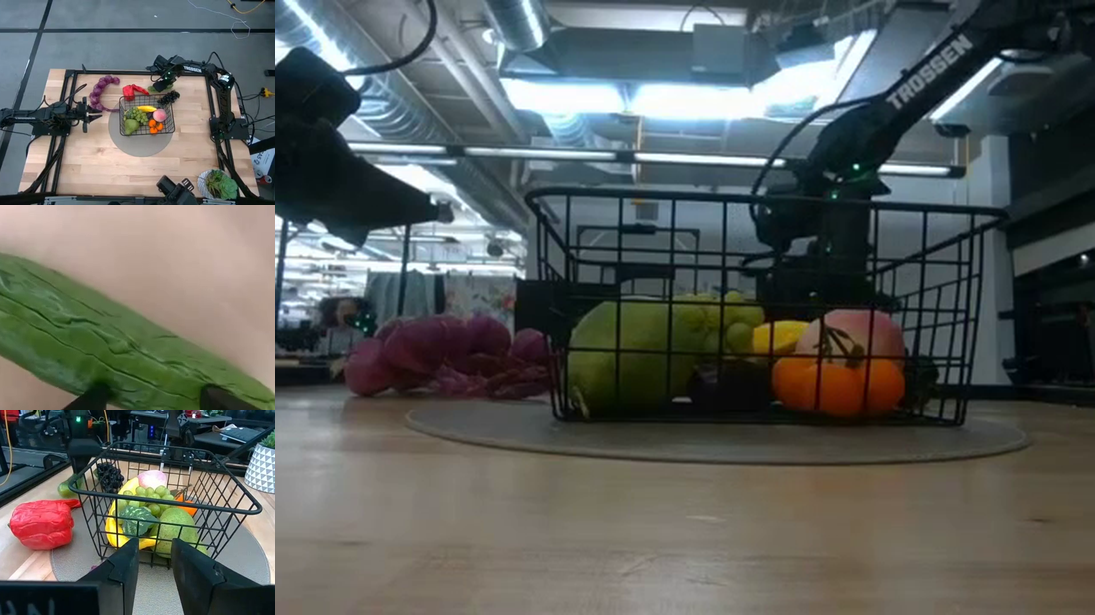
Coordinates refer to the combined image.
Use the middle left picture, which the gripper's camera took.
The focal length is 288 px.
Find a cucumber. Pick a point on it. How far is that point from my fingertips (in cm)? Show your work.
Where the fingertips would meet: pixel (157, 397), depth: about 10.9 cm
Cucumber: pixel (66, 322), depth: about 9.7 cm
Ahead = object depth - fingertip depth = 9.7 - 10.9 = -1.2 cm
Right of the fingertips: about -3.2 cm
Down from the fingertips: about -2.7 cm
Straight-line distance = sqrt(ahead^2 + right^2 + down^2) = sqrt((-1.2)^2 + (-3.2)^2 + (-2.7)^2) = 4.4 cm
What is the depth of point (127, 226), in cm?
11.0
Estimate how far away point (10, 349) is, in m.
0.098
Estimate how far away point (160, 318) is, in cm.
12.1
